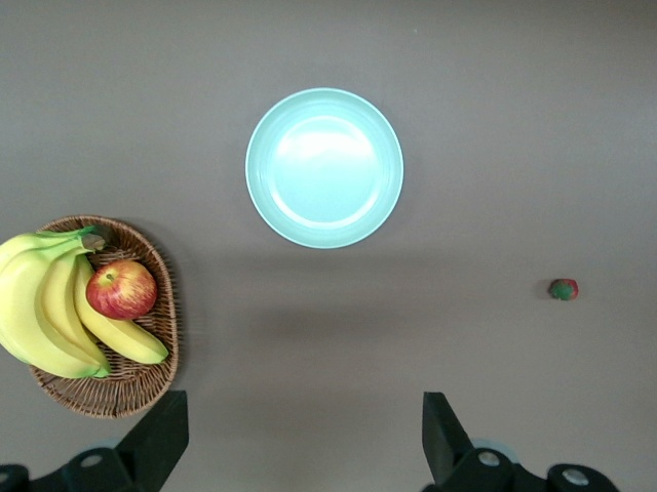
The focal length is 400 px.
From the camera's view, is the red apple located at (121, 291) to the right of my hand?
no

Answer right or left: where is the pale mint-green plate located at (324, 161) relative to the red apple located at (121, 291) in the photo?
right

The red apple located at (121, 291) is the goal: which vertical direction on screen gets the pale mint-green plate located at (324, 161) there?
down

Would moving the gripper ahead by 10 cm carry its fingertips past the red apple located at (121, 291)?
no

